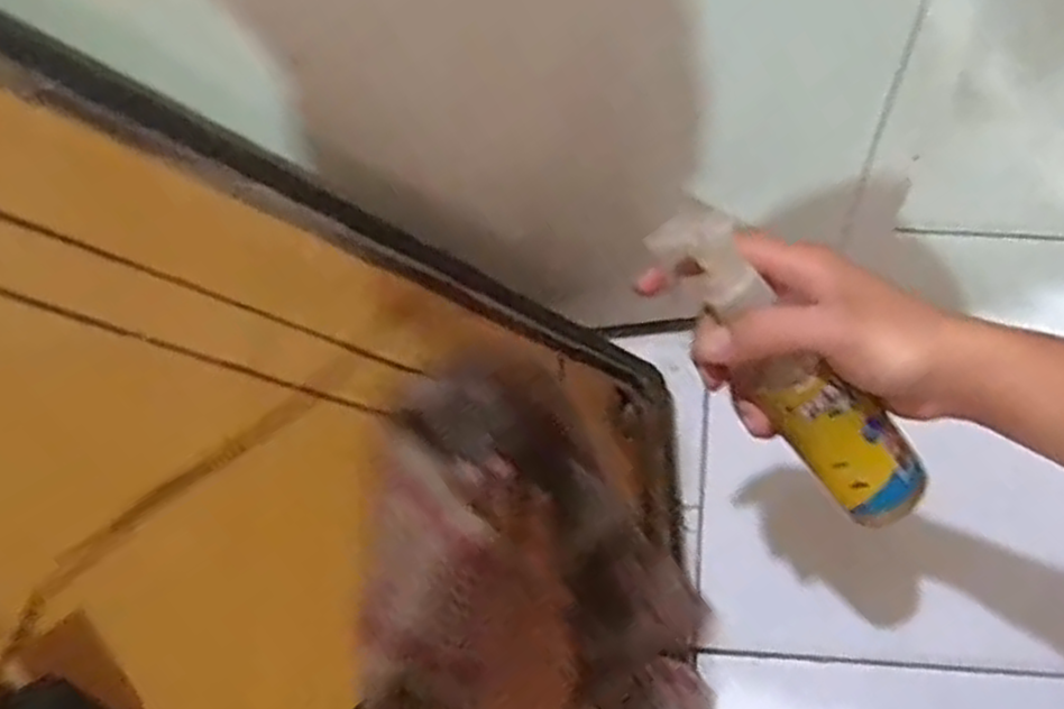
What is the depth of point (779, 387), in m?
0.40
